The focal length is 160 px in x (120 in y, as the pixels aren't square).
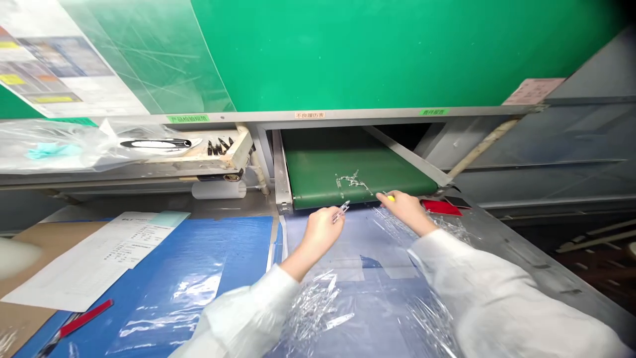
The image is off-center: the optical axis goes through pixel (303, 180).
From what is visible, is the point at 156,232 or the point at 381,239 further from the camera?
the point at 156,232

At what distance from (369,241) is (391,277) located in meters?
0.108

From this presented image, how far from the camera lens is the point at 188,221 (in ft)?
1.745

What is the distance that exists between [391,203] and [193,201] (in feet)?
2.268

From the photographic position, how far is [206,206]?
1.944ft

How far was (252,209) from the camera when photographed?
0.570m

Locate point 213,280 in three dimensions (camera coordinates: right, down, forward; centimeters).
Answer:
(-21.5, 31.8, 37.6)

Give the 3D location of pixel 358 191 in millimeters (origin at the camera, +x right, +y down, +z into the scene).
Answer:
(156, 40, 434)

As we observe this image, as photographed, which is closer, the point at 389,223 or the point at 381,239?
the point at 381,239

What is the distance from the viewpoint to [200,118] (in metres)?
0.351

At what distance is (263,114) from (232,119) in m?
0.071

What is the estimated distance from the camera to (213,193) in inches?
22.39

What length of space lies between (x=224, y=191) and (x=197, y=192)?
0.303 ft

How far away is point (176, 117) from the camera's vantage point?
0.352 metres

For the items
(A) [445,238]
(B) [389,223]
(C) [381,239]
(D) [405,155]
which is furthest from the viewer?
(D) [405,155]

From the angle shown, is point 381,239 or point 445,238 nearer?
point 445,238

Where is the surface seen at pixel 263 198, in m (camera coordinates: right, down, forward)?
(-0.156, 0.092, 0.621)

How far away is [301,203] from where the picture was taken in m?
0.421

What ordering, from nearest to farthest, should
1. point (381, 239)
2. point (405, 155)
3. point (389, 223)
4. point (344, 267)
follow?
1. point (344, 267)
2. point (381, 239)
3. point (389, 223)
4. point (405, 155)

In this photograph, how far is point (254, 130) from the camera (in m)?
0.453

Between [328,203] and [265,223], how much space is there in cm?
23.3

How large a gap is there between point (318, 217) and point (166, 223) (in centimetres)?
55.0

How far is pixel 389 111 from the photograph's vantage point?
0.373m
